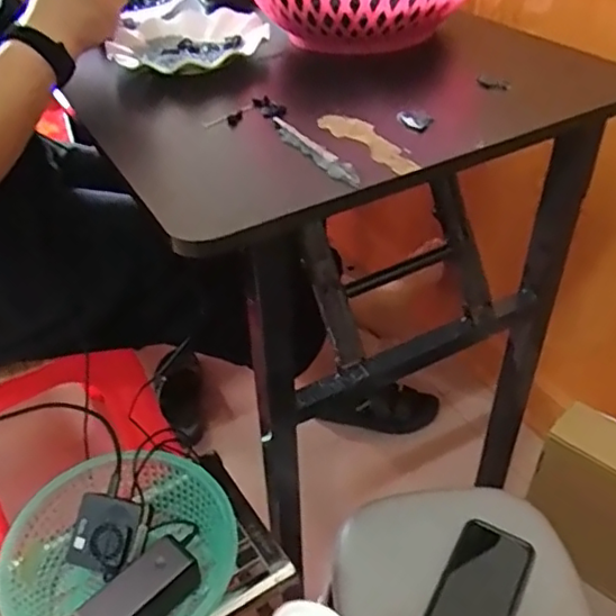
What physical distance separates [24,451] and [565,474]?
1.11 metres

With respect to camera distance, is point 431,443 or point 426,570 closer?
point 426,570

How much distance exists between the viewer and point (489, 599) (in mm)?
715

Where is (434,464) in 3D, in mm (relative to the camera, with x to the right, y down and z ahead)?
(233, 292, 1242)

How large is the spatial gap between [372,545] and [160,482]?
263mm

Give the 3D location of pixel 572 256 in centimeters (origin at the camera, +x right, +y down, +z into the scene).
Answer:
(39.2, -7.6, 101.8)

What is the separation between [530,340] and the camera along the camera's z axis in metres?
0.82

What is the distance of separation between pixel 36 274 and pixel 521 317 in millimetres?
629

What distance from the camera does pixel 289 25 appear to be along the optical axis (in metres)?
0.74

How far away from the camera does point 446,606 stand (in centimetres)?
70.8

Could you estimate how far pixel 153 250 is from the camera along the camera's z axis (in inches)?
31.11

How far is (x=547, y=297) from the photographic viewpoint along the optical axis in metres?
0.79

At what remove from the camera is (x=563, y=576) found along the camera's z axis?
73.8 cm

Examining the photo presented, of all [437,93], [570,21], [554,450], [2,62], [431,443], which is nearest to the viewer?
[2,62]

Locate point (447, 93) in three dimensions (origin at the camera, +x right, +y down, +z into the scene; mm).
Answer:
(165, -254, 802)

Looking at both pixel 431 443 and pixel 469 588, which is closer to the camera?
pixel 469 588

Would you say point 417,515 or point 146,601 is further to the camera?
point 417,515

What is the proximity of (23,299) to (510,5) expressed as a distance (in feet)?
4.51

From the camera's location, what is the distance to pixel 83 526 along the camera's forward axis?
70.9 centimetres

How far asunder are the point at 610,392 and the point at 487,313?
43.3 cm

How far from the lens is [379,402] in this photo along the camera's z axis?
1.29 m

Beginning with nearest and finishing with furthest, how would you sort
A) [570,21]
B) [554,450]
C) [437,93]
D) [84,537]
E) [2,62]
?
[2,62] < [84,537] < [437,93] < [554,450] < [570,21]

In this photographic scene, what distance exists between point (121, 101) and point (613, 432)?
786mm
